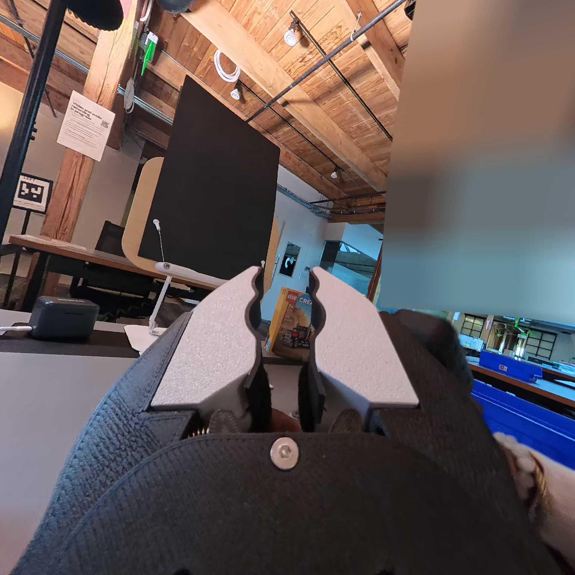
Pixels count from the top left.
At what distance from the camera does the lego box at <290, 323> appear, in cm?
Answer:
67.8
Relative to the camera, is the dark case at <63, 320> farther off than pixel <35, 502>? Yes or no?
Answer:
yes
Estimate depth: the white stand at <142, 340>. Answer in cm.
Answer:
48.1
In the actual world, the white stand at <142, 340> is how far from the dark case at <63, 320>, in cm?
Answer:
12.7
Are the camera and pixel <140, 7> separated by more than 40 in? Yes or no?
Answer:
yes
